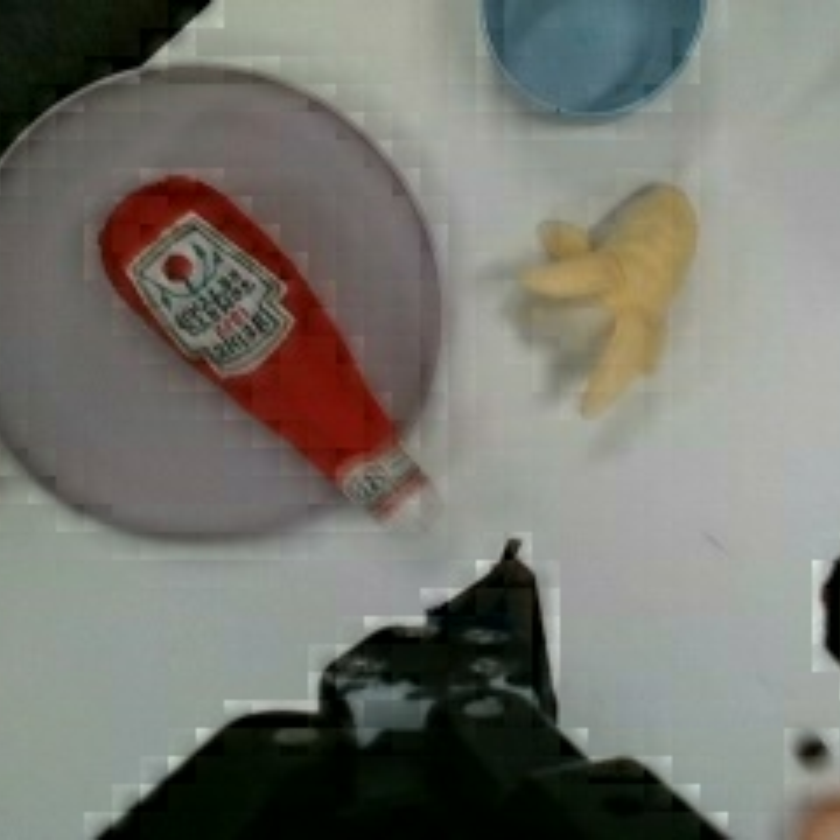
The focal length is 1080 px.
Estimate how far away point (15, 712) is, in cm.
55.5
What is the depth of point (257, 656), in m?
0.557
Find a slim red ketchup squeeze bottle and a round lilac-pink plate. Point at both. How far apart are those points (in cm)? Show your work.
Slim red ketchup squeeze bottle: at (253, 341), depth ≈ 51.4 cm
Round lilac-pink plate: at (50, 421), depth ≈ 54.8 cm
Gap across the image ≈ 11.6 cm
Depth gap = 54.8 − 51.4 = 3.4 cm
Straight-line distance = √(gap across the image² + depth gap²) = √(11.6² + 3.4²) = 12.1 cm
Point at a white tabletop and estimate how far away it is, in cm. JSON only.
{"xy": [771, 439], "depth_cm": 55.8}
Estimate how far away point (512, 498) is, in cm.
55.6
